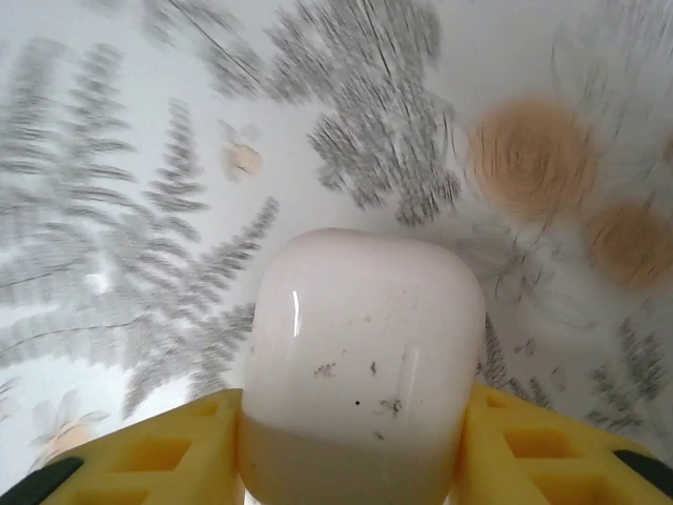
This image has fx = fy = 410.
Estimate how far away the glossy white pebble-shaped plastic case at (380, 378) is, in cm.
7.6
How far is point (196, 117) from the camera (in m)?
0.129
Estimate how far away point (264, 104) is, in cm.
13.0
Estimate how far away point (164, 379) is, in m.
0.123
